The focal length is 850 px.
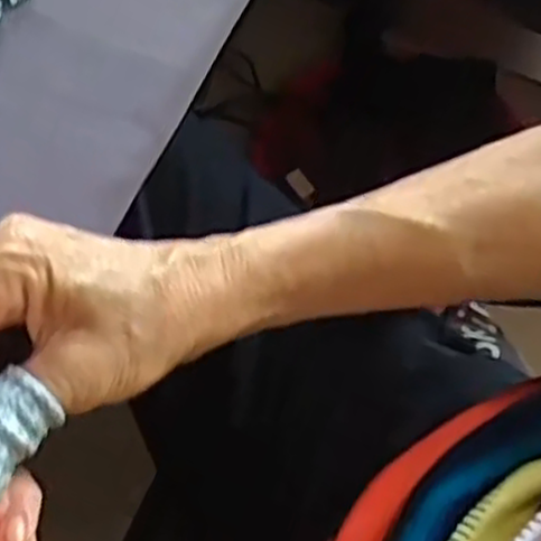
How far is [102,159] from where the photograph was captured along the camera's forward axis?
14.17 inches

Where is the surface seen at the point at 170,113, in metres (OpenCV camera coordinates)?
(-0.044, -0.069, 0.366)

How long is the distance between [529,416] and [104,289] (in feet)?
0.699

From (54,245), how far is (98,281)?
0.77 inches

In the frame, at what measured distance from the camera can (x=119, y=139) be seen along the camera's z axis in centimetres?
36.2

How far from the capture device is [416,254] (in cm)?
32.3

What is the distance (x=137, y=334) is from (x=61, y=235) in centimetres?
4.2

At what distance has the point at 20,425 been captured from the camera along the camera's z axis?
0.872ft

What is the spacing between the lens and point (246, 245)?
0.309 metres

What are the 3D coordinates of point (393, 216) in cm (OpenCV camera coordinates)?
(4.5, -2.1, 32.3)

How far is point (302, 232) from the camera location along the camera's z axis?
316mm

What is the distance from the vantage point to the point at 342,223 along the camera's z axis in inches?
12.54

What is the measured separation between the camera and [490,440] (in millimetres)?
384

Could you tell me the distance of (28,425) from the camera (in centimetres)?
26.7

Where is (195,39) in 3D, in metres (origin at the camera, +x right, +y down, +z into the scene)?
(-0.034, -0.106, 0.378)
